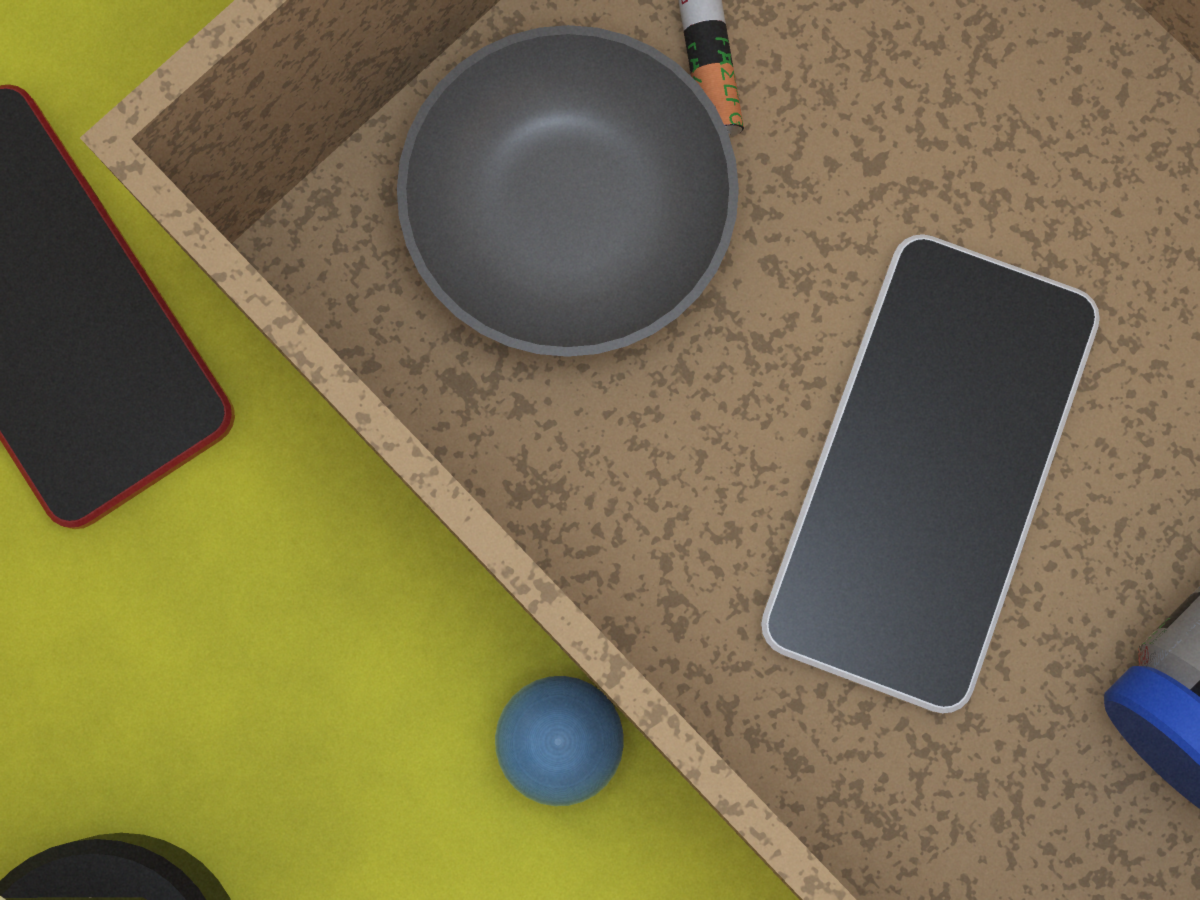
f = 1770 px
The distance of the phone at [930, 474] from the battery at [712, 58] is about 15.3 centimeters.
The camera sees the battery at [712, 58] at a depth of 58.1 centimeters.
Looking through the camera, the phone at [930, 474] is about 56.8 centimeters away.
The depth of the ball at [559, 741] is 52.8 centimeters.
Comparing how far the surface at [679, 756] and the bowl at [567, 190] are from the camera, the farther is the bowl at [567, 190].
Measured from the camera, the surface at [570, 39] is 57.1 centimeters away.
